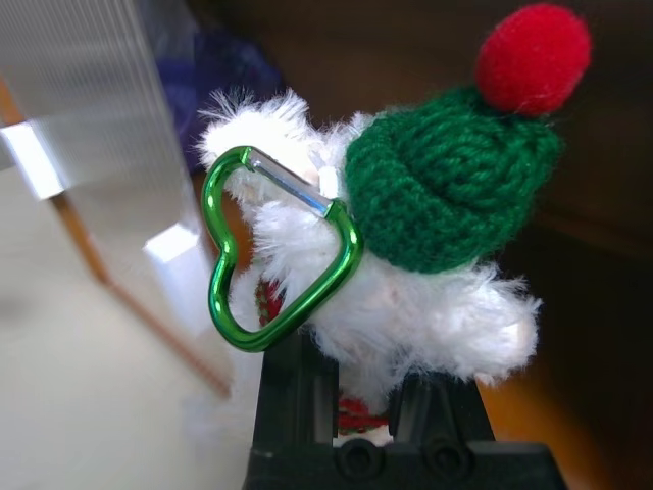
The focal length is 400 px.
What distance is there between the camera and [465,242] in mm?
64

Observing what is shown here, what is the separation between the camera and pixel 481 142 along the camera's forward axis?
0.06 meters

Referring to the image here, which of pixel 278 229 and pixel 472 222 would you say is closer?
pixel 472 222

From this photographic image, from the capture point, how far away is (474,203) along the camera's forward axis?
0.06 m

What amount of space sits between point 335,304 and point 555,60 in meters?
0.06

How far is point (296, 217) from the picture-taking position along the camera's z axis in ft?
0.26

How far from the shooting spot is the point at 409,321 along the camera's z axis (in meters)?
0.07

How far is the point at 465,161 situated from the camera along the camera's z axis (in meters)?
0.06

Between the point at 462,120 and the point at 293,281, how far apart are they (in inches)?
1.73

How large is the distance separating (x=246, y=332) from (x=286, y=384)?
1.3 cm

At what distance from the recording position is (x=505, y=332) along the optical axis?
76 millimetres

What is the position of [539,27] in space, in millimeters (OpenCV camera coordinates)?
(35, -34, 63)

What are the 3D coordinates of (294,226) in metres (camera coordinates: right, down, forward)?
(-0.005, -0.003, 0.080)

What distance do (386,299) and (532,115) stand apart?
0.126ft

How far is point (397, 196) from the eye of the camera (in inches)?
2.56

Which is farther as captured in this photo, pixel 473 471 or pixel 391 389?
pixel 391 389

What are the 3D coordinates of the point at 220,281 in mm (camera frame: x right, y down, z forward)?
(-21, 8, 87)

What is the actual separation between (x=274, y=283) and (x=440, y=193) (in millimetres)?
42

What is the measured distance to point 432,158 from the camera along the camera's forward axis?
0.06m

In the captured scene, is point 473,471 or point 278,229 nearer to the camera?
point 473,471
